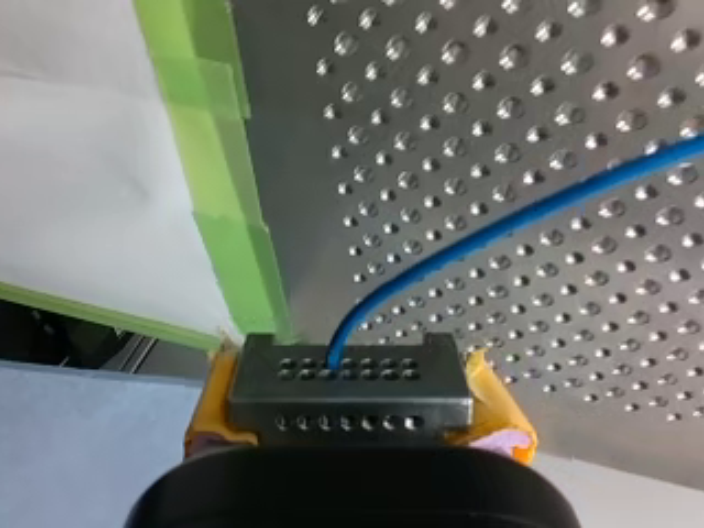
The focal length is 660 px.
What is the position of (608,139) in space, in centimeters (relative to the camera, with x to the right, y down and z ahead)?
(9.0, -4.3, 23.6)

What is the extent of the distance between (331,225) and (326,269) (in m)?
0.035

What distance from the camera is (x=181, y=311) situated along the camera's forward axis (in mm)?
437

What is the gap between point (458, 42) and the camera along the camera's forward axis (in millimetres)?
229

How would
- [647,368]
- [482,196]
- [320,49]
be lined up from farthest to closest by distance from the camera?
1. [647,368]
2. [482,196]
3. [320,49]

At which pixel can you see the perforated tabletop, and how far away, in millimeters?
(641, 331), 298 millimeters

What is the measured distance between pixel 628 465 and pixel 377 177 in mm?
231

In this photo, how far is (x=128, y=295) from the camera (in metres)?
0.446

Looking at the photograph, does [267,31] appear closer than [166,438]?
Yes

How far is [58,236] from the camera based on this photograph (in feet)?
1.403

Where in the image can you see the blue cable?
[575,196]

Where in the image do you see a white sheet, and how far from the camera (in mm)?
(34,144), 368 mm

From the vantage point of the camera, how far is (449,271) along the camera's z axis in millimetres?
313

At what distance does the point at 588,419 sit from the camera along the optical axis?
0.361 metres

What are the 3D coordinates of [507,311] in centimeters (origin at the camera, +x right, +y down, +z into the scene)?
(7.5, 2.3, 32.0)

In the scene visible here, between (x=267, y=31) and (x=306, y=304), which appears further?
(x=306, y=304)

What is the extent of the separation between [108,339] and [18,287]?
49.3cm

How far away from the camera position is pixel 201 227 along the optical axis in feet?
1.168

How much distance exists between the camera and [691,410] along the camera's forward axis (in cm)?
32.6

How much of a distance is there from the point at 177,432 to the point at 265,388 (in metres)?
0.405
